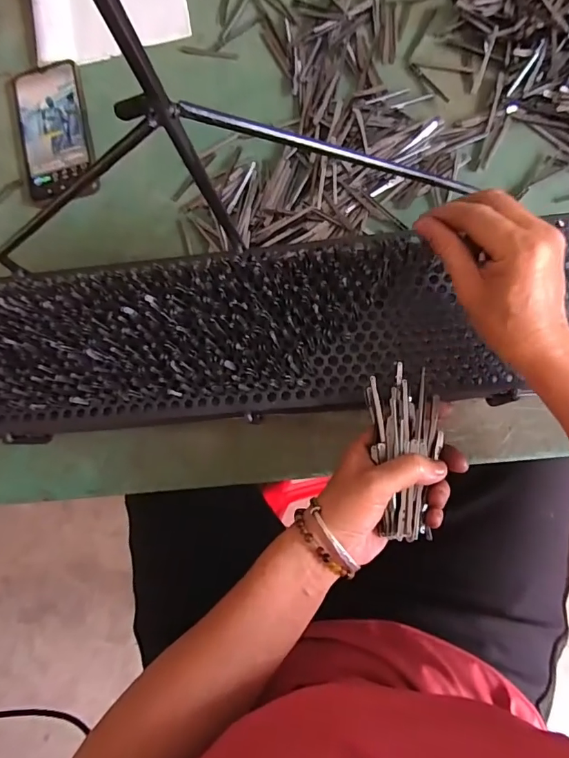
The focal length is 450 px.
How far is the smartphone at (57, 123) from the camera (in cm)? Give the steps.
Edge pixels: (39, 67), (59, 194)
Physical size across the line of sight ≈ 14.0 cm
Apparent size = √((59 − 39)² + (194 − 67)²) = 129 px
Depth = focal length × physical size / apparent size = 450 × 14.0 / 129 = 48.8 cm
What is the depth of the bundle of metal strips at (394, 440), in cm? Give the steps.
Edge pixels: (400, 361), (413, 541)
Physical size across the line of sight ≈ 13.4 cm
Apparent size = √((413 − 400)² + (541 − 361)²) = 180 px
Depth = focal length × physical size / apparent size = 450 × 13.4 / 180 = 33.5 cm
